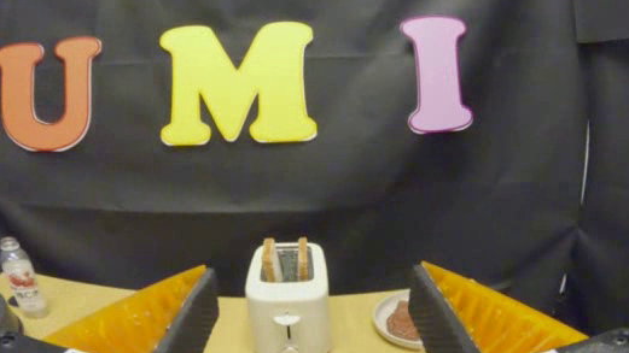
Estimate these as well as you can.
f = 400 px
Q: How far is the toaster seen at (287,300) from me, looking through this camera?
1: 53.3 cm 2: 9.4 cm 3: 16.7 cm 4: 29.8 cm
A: 1
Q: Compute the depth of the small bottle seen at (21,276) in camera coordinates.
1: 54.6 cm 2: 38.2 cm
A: 1
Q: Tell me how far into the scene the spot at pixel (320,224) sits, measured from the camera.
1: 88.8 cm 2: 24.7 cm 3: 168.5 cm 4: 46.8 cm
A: 1
